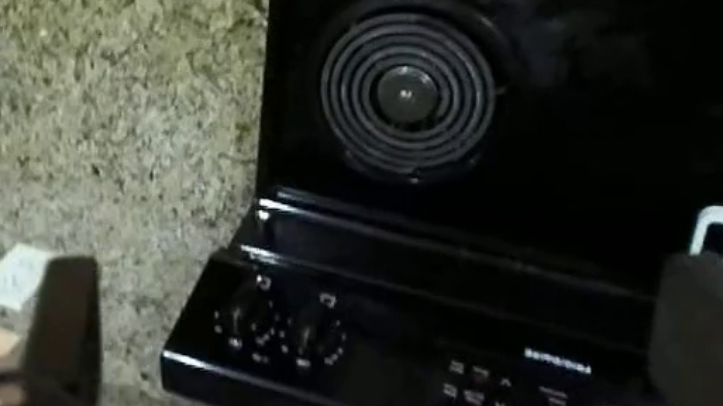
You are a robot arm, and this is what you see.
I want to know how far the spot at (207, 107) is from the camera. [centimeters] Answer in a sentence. Measured from the camera, the spot at (207, 107) is 130cm away.
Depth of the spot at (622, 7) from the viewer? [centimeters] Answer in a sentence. The distance from the camera to the spot at (622, 7) is 108cm.
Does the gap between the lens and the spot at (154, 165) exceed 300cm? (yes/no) No.
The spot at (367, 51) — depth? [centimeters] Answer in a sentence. The spot at (367, 51) appears at a camera distance of 115cm.
